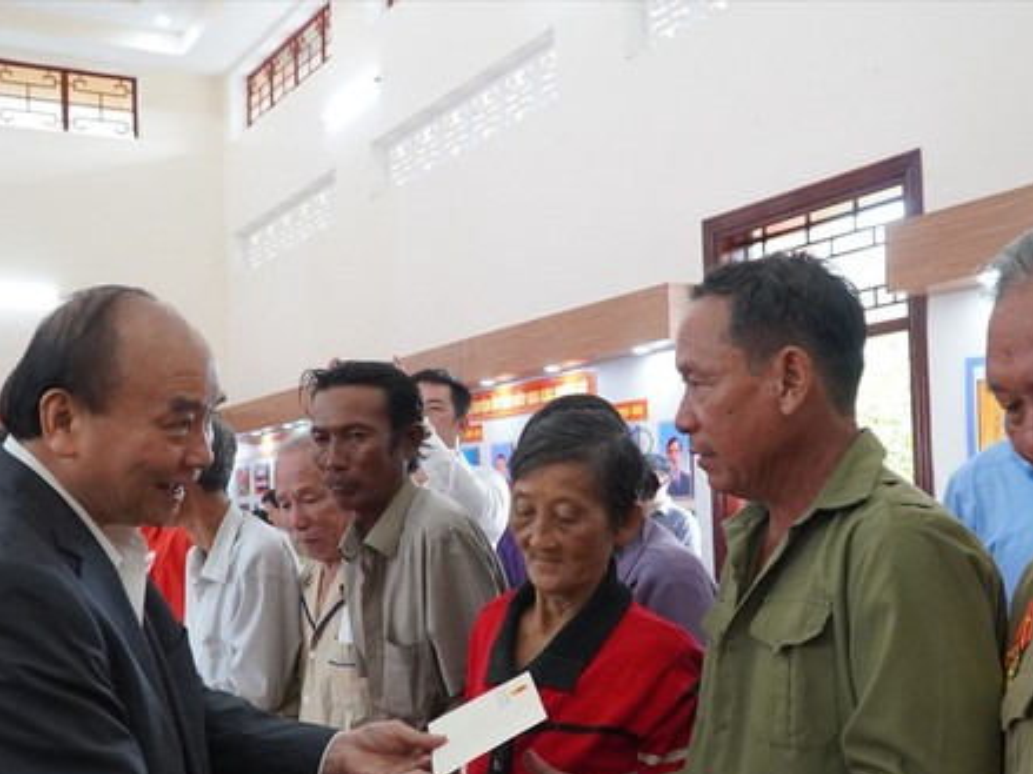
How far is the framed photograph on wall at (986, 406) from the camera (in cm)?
437.9
